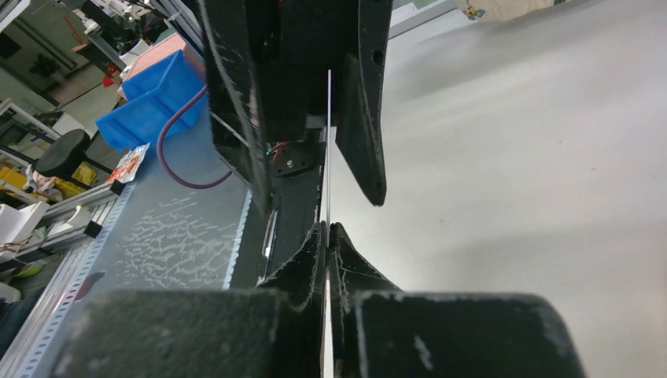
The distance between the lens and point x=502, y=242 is 30 centimetres.
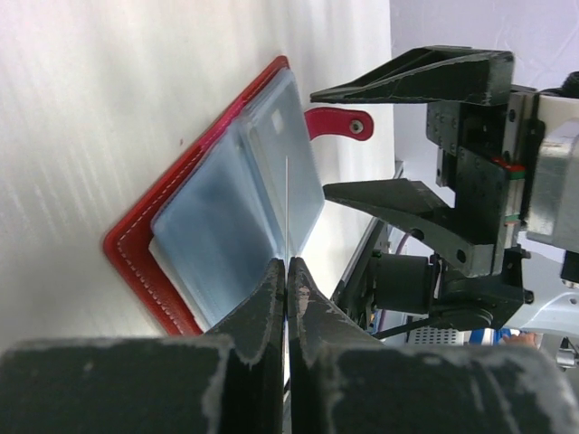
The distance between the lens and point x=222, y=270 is 16 centimetres.
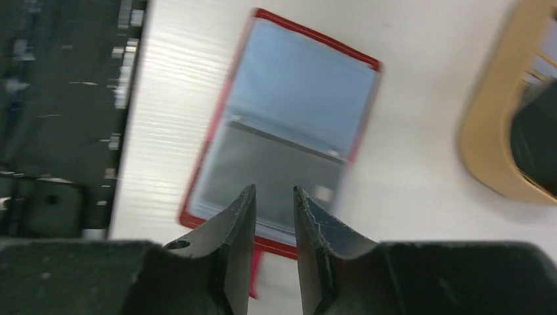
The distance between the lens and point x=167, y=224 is 19 centimetres.
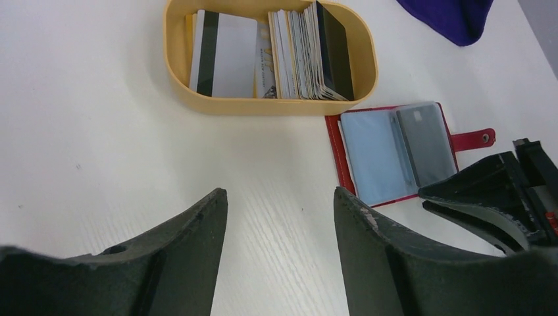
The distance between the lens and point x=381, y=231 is 9 centimetres.
